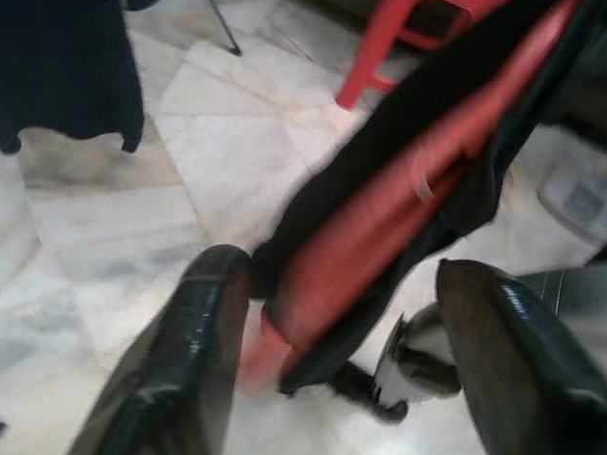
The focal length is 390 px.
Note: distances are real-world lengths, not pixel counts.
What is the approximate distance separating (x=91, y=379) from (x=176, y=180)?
0.454 meters

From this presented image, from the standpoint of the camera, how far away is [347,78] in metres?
1.142

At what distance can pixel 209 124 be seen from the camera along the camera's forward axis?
103.0 centimetres

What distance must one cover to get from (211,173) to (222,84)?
0.313 meters

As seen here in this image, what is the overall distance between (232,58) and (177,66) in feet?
0.544

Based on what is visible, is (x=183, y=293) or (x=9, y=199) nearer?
(x=183, y=293)

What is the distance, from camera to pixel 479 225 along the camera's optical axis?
0.165 meters

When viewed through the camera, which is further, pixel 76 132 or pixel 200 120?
pixel 200 120

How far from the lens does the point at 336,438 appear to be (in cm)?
75.3

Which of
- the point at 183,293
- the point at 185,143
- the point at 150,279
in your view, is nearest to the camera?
the point at 183,293

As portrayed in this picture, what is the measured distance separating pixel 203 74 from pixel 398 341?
94.0 centimetres

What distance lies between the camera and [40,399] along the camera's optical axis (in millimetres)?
667

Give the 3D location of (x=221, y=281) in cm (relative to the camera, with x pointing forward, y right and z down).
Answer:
(7.5, -1.6, 1.0)

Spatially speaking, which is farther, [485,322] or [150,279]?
[150,279]

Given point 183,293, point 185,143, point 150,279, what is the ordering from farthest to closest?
point 185,143
point 150,279
point 183,293

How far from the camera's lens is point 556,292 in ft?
1.084

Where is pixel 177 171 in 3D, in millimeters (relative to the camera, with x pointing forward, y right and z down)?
(942, -304, -135)

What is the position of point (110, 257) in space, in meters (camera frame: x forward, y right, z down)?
(0.811, -0.400, 0.063)

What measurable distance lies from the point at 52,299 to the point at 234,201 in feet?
1.370

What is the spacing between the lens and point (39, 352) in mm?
700

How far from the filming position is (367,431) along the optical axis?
773 mm

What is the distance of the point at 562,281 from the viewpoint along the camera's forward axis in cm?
33.3

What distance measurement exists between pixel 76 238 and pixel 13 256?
0.371 ft
